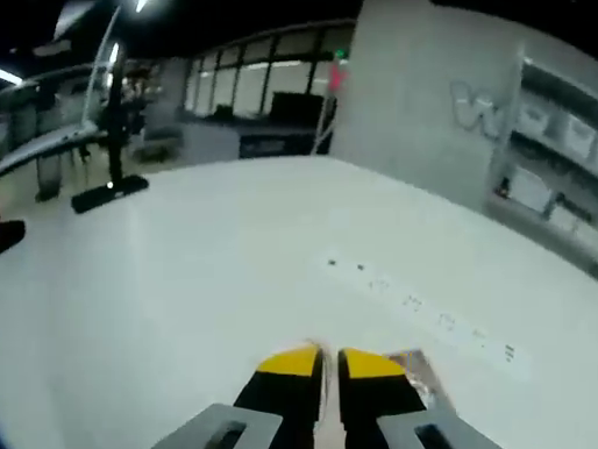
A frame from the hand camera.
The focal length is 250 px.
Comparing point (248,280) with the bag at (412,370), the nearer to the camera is the bag at (412,370).
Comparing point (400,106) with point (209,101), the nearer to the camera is point (400,106).
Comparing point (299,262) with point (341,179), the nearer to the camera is point (299,262).
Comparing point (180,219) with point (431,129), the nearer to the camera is point (180,219).
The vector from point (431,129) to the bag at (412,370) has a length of 234.0 cm.
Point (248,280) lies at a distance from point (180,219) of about 17.4 cm.
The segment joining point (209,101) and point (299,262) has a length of 544.0 cm.
